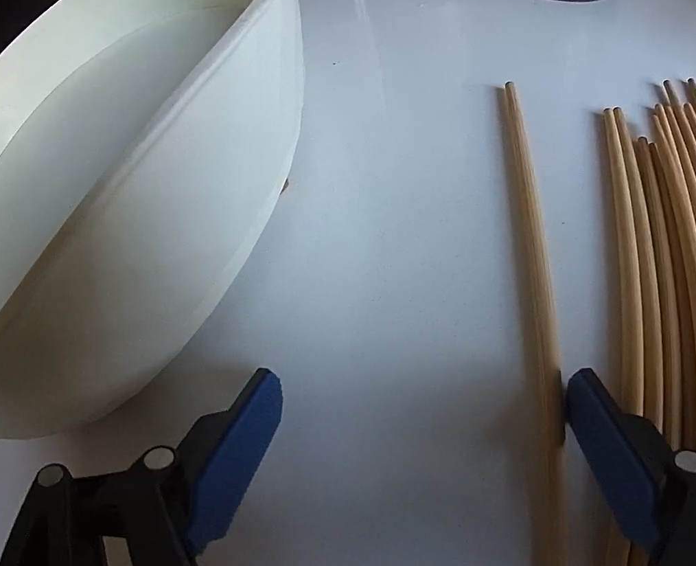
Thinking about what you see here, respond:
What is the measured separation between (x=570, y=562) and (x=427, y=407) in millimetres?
66

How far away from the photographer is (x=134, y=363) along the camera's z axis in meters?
0.111

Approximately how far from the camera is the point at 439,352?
0.413ft

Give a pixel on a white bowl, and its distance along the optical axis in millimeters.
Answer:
[82, 215], 70 millimeters

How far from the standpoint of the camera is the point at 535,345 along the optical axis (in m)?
0.119

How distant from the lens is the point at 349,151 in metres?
0.169

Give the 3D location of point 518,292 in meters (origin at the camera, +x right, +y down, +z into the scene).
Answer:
(0.055, 0.003, 0.128)

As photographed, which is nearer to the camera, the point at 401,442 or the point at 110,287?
the point at 110,287

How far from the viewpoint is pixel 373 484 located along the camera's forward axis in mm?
114

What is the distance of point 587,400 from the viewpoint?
0.090m

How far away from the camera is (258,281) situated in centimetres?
15.1

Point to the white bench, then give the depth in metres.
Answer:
(425, 229), 0.145 metres

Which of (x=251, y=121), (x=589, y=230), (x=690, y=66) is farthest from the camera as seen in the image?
(x=690, y=66)

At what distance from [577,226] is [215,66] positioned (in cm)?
12.6

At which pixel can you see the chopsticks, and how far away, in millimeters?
(693,284), 104 millimeters

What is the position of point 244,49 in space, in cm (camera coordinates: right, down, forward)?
(-2.7, -5.5, 8.9)

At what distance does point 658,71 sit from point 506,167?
0.395ft

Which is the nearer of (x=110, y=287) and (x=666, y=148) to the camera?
(x=110, y=287)

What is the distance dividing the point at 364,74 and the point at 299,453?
16.9 centimetres

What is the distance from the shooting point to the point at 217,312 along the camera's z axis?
0.492 feet
